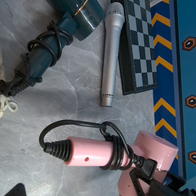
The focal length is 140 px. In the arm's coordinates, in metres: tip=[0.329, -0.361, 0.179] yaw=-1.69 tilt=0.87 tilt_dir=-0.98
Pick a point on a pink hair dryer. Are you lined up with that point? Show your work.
Pink hair dryer: at (91, 152)
Going straight down, the gripper lands at: (19, 152)
Offset right in the picture ≈ 0.048 m
Offset up in the picture ≈ 0.011 m
Picture right, in the arm's axes = (cos(yaw), sin(yaw)) = (cos(-1.69), sin(-1.69)) = (-0.119, -0.993)
Picture up, in the arm's axes = (-sin(yaw), cos(yaw)) = (0.993, -0.119)
Move = offset right × picture right + offset up × picture up = 0.048 × (-0.119, -0.993) + 0.011 × (0.993, -0.119) = (0.005, -0.049) m
Goal = tip + move = (0.329, -0.361) + (0.005, -0.049) = (0.334, -0.410) m
Length of the move = √(0.005² + (-0.049)²) = 0.049 m
Lined up (within 0.02 m)? 0.049 ≥ 0.02, so no
